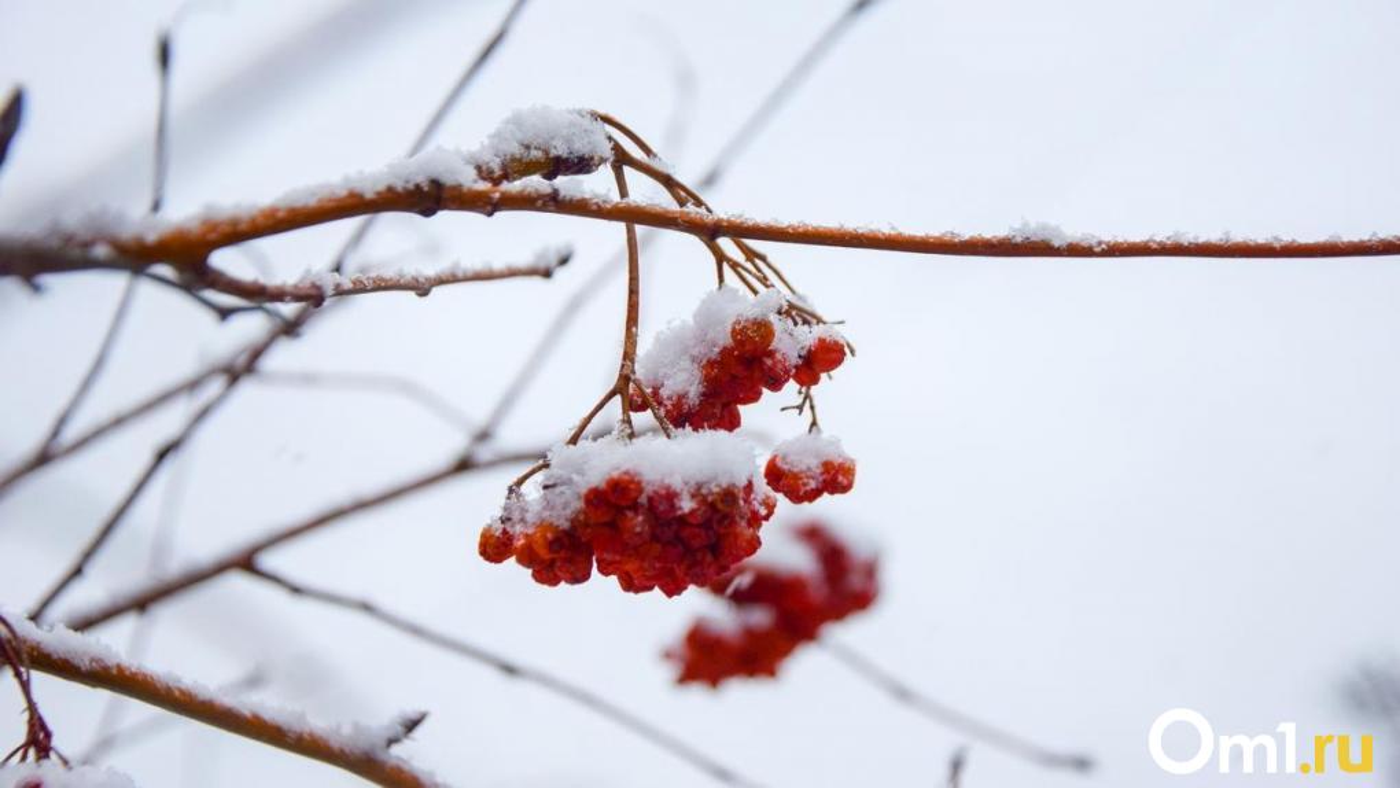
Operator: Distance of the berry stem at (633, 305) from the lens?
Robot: 325 mm
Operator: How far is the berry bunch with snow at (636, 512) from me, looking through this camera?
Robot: 330 mm
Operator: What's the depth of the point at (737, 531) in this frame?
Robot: 334 mm
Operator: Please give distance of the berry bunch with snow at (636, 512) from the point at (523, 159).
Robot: 96 mm
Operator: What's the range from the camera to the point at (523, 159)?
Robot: 288 mm
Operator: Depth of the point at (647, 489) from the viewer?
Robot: 328 mm
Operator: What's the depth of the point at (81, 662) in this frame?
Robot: 319 mm
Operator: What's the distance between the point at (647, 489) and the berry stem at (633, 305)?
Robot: 47 mm
